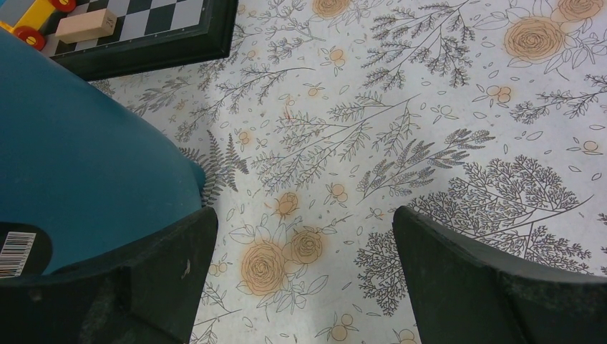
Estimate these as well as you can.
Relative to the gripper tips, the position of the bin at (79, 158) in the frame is higher.
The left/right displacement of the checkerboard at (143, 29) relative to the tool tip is 17.8 cm to the left.
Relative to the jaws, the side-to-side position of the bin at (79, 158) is 12.0 cm to the left.
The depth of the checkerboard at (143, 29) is 33.5 cm.
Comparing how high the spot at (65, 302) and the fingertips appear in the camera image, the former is lower.
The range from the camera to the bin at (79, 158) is 16.2 cm.
